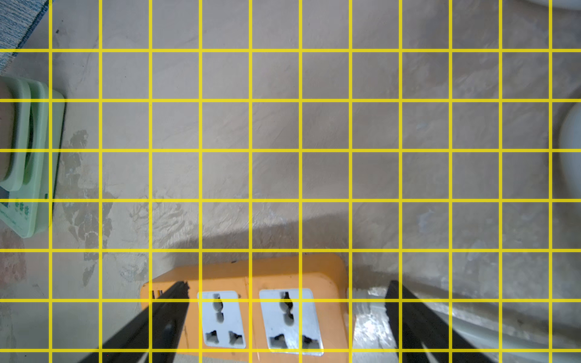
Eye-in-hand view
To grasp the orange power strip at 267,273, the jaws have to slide left.
